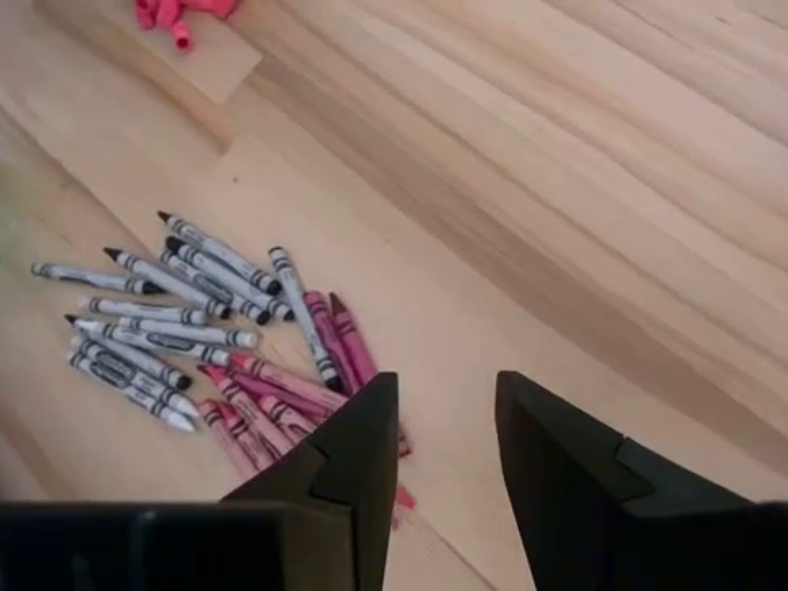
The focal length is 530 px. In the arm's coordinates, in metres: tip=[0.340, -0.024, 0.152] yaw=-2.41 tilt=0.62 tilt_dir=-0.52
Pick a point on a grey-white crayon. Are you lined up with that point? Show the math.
Grey-white crayon: pixel (53, 271)
Spot straight below the gripper: (495, 407)
Gap right in the image: about -0.257 m
Gap up in the image: about 0.080 m
Image right, in the arm's axes = (cos(yaw), sin(yaw)) = (cos(-2.41), sin(-2.41)) = (-0.744, -0.668)
Image up, in the arm's axes = (-sin(yaw), cos(yaw)) = (0.668, -0.744)
Move = gap right * image right + gap up * image up = -0.257 * (-0.744, -0.668) + 0.080 * (0.668, -0.744) = (0.245, 0.112) m
New position = tip + move = (0.340, -0.024) + (0.245, 0.112) = (0.585, 0.088) m
Distance to move = sqrt(0.245^2 + 0.112^2) = 0.269 m
Lined up (within 0.02 m)? 0.269 >= 0.02, so no
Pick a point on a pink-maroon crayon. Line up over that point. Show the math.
Pink-maroon crayon: pixel (312, 296)
Spot straight below the gripper: (495, 407)
Gap right in the image: about -0.094 m
Gap up in the image: about 0.059 m
Image right, in the arm's axes = (cos(yaw), sin(yaw)) = (cos(-2.41), sin(-2.41)) = (-0.744, -0.668)
Image up, in the arm's axes = (-sin(yaw), cos(yaw)) = (0.668, -0.744)
Move = gap right * image right + gap up * image up = -0.094 * (-0.744, -0.668) + 0.059 * (0.668, -0.744) = (0.109, 0.019) m
New position = tip + move = (0.340, -0.024) + (0.109, 0.019) = (0.449, -0.005) m
Distance to move = sqrt(0.109^2 + 0.019^2) = 0.111 m
Lined up before moving (within 0.02 m)? 0.111 >= 0.02, so no
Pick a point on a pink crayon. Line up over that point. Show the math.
Pink crayon: pixel (247, 361)
Spot straight below the gripper: (495, 407)
Gap right in the image: about -0.129 m
Gap up in the image: about 0.024 m
Image right, in the arm's axes = (cos(yaw), sin(yaw)) = (cos(-2.41), sin(-2.41)) = (-0.744, -0.668)
Image up, in the arm's axes = (-sin(yaw), cos(yaw)) = (0.668, -0.744)
Move = gap right * image right + gap up * image up = -0.129 * (-0.744, -0.668) + 0.024 * (0.668, -0.744) = (0.112, 0.068) m
New position = tip + move = (0.340, -0.024) + (0.112, 0.068) = (0.452, 0.044) m
Distance to move = sqrt(0.112^2 + 0.068^2) = 0.131 m
Lined up before moving (within 0.02 m)? 0.131 >= 0.02, so no
